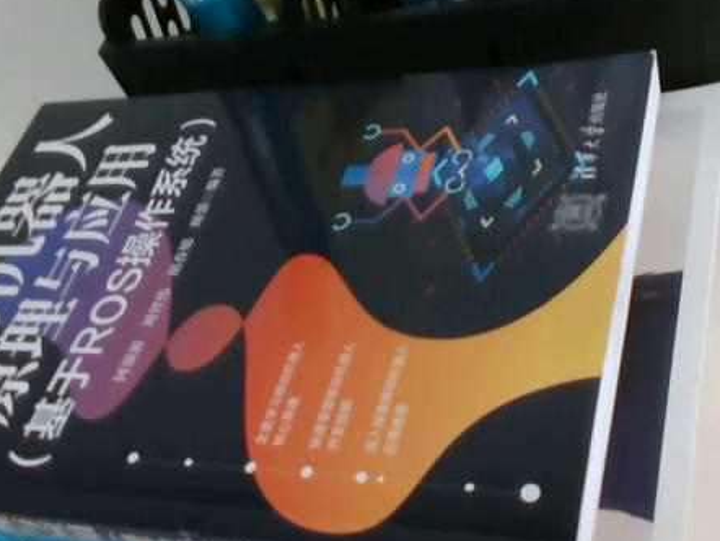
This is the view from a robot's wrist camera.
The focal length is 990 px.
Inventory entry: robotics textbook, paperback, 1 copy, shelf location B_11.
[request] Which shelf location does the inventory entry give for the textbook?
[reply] The textbook's shelf location is B_11.
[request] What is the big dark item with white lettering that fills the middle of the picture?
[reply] A book
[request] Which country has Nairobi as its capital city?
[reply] Nairobi is the capital of Kenya.
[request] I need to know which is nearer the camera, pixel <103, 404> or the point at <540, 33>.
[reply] pixel <103, 404>
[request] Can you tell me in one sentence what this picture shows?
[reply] A dark-covered Chinese book about robots and the ROS operating system is seen sideways, with a black object along the top of the view.
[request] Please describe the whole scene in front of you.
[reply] A Chinese robotics book fills most of the view, its dark cover turned sideways and decorated with orange, yellow and purple shapes and a cartoon robot. A black object, with some colourful items partly visible by it, runs along the top. On the right there is something pale with a dark patch on it.
